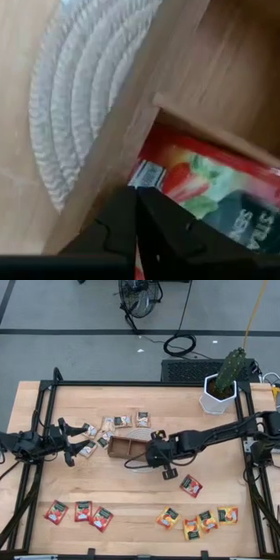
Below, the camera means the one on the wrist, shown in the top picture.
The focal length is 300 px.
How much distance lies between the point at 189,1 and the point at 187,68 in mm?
39

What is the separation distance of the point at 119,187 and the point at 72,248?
0.05 m

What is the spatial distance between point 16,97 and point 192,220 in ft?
0.35

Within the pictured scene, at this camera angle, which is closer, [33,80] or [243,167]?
[243,167]

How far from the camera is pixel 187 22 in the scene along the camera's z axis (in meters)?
0.12

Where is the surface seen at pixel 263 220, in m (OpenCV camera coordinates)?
(0.040, 0.027, 0.104)

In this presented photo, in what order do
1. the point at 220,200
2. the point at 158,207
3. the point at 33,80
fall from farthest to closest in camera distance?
the point at 33,80
the point at 220,200
the point at 158,207

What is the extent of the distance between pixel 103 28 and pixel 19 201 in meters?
0.10

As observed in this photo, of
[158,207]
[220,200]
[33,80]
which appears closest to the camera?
[158,207]

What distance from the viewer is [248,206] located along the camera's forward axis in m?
0.11

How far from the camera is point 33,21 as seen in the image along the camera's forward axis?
14.3 centimetres

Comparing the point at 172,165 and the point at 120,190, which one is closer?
the point at 120,190

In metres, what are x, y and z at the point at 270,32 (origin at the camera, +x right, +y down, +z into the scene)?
(0.067, -0.055, 0.163)

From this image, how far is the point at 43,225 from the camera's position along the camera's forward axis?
0.485 ft

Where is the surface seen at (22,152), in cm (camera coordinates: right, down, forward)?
(-5.9, 0.6, 14.4)

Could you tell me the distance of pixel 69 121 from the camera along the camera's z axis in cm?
15.1

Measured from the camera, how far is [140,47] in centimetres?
15.7

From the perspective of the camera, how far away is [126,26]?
0.520 ft

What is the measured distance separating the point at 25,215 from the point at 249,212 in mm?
103

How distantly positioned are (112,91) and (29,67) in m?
0.04

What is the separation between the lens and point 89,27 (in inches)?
5.98

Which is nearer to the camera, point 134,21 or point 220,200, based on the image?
point 220,200

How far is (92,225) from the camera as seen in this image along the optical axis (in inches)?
2.76
